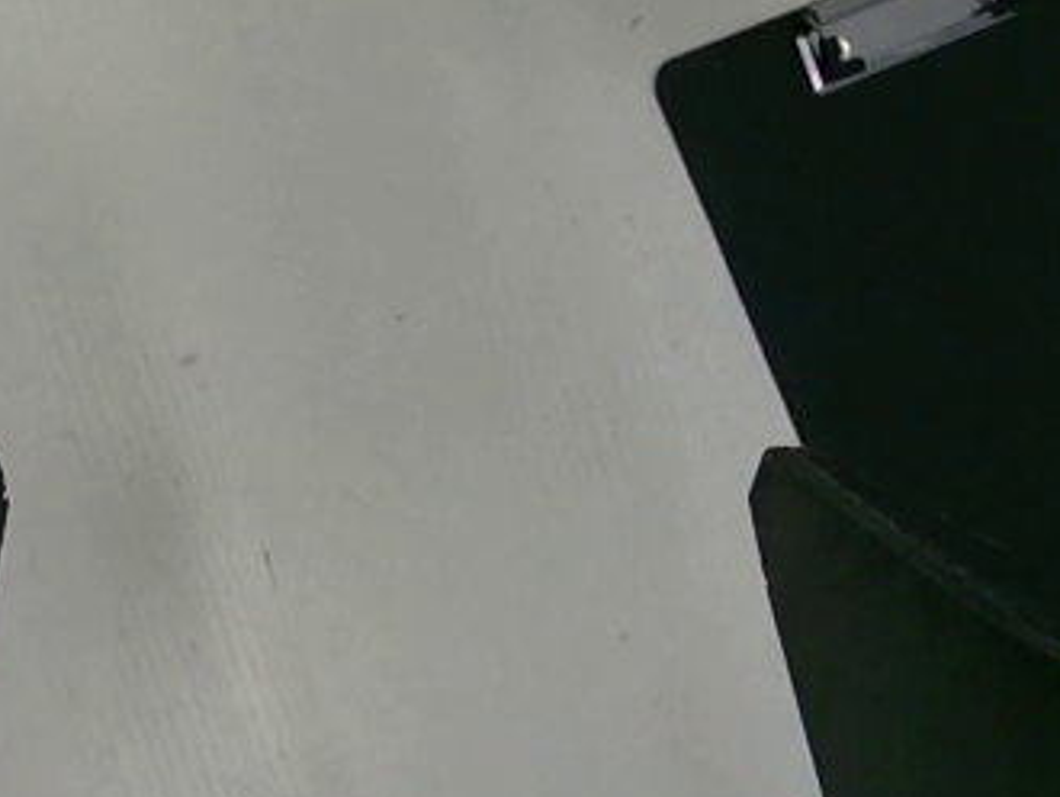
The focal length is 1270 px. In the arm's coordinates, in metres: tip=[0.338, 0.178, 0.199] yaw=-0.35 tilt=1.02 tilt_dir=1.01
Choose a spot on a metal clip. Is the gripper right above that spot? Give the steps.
Metal clip: pixel (913, 11)
Where the gripper would land: (136, 474)
Offset right in the picture: about 0.270 m
Offset up in the picture: about 0.159 m
Picture right, in the arm's axes = (cos(yaw), sin(yaw)) = (cos(-0.35), sin(-0.35)) = (0.939, -0.343)
Picture up, in the arm's axes = (-sin(yaw), cos(yaw)) = (0.343, 0.939)
Move = offset right * picture right + offset up * picture up = 0.270 * (0.939, -0.343) + 0.159 * (0.343, 0.939) = (0.308, 0.057) m
New position = tip + move = (0.338, 0.178) + (0.308, 0.057) = (0.646, 0.235) m
Length of the move = sqrt(0.308^2 + 0.057^2) = 0.313 m
Lined up (within 0.02 m)? 0.313 >= 0.02, so no
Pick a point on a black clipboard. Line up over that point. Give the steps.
Black clipboard: pixel (949, 165)
Where the gripper would land: (136, 474)
Offset right in the picture: about 0.283 m
Offset up in the picture: about 0.104 m
Picture right, in the arm's axes = (cos(yaw), sin(yaw)) = (cos(-0.35), sin(-0.35)) = (0.939, -0.343)
Picture up, in the arm's axes = (-sin(yaw), cos(yaw)) = (0.343, 0.939)
Move = offset right * picture right + offset up * picture up = 0.283 * (0.939, -0.343) + 0.104 * (0.343, 0.939) = (0.301, 0.001) m
New position = tip + move = (0.338, 0.178) + (0.301, 0.001) = (0.639, 0.179) m
Length of the move = sqrt(0.301^2 + 0.001^2) = 0.301 m
Lined up already (within 0.02 m)? 0.301 >= 0.02, so no
